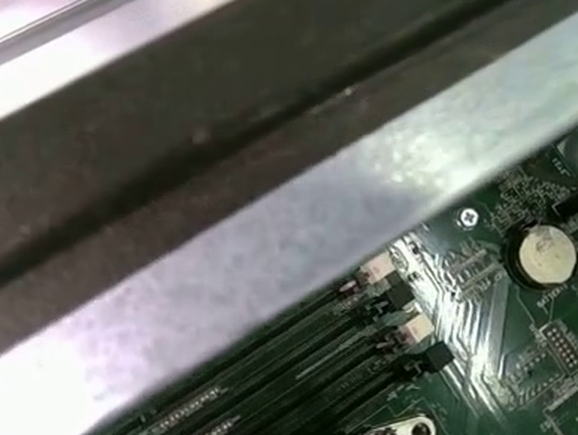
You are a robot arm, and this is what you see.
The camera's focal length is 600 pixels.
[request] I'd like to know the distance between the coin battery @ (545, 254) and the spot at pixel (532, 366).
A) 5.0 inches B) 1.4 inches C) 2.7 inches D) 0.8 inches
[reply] B)
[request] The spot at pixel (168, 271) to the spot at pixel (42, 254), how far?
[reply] 0.3 inches
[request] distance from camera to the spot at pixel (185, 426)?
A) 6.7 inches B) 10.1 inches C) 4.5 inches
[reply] A)
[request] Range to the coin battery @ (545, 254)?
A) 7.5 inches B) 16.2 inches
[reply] A)
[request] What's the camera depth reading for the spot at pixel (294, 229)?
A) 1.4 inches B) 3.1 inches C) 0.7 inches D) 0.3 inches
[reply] A)
